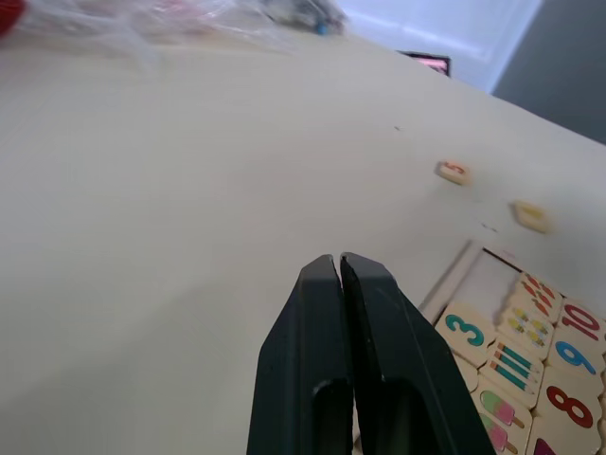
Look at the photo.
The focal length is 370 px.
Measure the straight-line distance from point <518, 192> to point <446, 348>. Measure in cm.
35.1
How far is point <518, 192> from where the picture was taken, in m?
0.359
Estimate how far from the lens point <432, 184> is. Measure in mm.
327
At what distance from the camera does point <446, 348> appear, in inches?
2.6
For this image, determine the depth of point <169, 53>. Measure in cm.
40.6
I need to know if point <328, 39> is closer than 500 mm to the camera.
no
